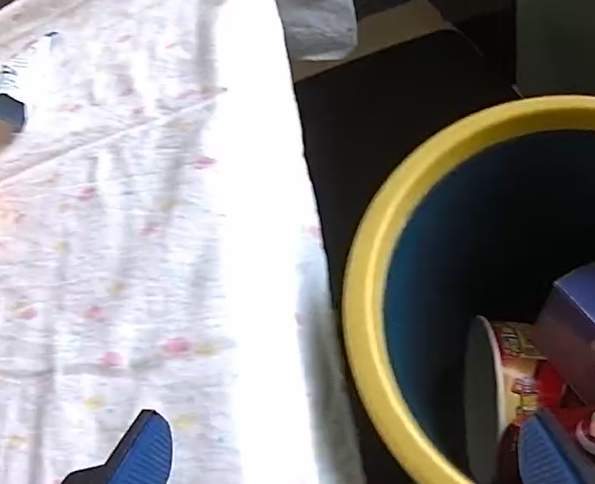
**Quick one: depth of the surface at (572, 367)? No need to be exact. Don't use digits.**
Twenty-eight centimetres.

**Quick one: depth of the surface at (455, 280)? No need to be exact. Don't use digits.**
Thirty-two centimetres.

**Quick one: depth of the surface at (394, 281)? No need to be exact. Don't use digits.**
Twenty-five centimetres.

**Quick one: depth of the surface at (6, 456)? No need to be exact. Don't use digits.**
Eighteen centimetres.

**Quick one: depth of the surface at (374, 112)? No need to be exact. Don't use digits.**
One hundred sixteen centimetres.

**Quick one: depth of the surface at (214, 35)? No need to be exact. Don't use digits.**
Twenty-nine centimetres.

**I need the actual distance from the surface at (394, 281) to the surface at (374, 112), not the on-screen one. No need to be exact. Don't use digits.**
Ninety-seven centimetres.

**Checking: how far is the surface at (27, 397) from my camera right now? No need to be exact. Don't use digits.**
Nineteen centimetres.

